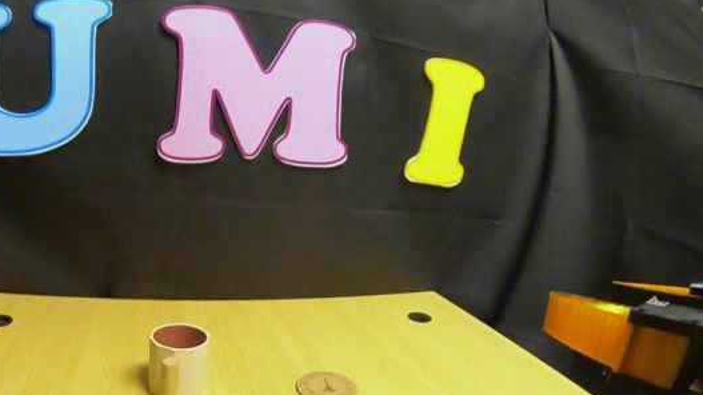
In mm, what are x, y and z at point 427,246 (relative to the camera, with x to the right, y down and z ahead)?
(182, 119, 983)

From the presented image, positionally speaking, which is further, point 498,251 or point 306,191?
point 498,251

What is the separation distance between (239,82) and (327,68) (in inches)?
6.56

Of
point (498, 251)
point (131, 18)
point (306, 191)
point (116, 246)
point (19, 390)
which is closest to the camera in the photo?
point (19, 390)

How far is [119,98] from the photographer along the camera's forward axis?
1.983ft

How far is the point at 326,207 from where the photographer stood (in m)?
0.84

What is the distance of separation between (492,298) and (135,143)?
101.4 centimetres

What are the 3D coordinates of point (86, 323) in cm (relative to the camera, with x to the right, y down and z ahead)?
(-44.3, 25.3, 60.1)

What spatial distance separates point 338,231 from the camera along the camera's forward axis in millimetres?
870

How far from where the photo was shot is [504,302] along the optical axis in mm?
1131

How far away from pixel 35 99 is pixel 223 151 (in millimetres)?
338

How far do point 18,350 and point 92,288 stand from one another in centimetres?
24.6

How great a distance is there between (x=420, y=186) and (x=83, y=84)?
68.9 cm

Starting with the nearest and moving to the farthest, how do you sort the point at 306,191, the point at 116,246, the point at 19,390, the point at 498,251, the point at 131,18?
the point at 19,390, the point at 131,18, the point at 116,246, the point at 306,191, the point at 498,251

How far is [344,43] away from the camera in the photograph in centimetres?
75.4

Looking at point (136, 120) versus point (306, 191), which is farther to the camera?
point (306, 191)

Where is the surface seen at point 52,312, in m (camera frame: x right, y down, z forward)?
(-0.521, 0.242, 0.602)

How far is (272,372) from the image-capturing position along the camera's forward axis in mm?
586

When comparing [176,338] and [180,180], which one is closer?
[176,338]

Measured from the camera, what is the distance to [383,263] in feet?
3.11

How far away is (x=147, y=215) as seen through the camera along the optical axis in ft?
2.26

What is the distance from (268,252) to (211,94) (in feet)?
1.18

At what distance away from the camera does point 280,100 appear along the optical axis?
728 mm
